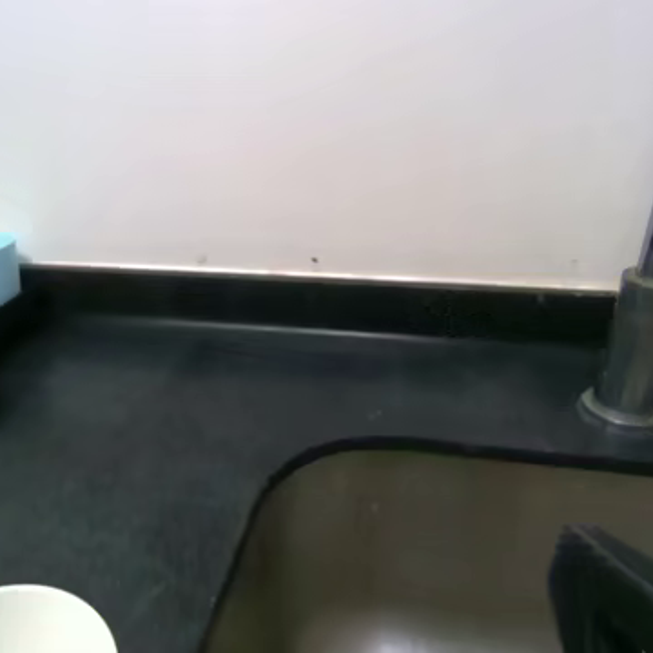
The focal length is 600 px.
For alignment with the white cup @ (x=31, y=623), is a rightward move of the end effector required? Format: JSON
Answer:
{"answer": false}
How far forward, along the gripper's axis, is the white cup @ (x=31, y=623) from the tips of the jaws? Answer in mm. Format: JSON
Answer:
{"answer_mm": 52}
